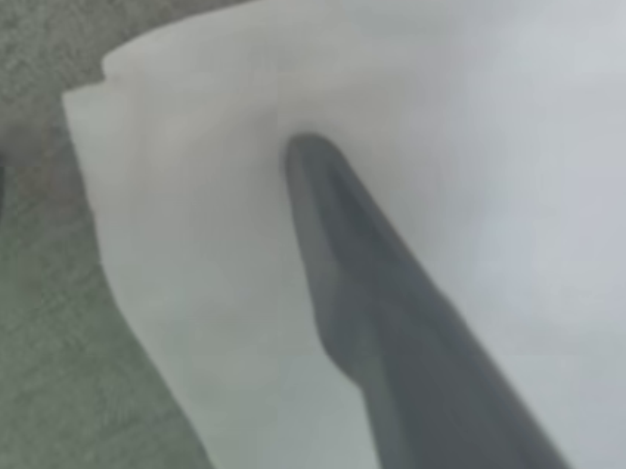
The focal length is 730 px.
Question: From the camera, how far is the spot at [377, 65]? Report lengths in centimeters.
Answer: 9.6 cm

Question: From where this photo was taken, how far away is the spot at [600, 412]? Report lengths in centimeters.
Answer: 12.1 cm

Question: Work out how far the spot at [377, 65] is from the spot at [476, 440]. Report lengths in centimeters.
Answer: 4.9 cm

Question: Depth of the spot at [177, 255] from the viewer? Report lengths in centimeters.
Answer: 10.1 cm

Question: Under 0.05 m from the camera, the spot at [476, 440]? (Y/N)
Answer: N

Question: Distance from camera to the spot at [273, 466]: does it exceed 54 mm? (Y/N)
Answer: Y

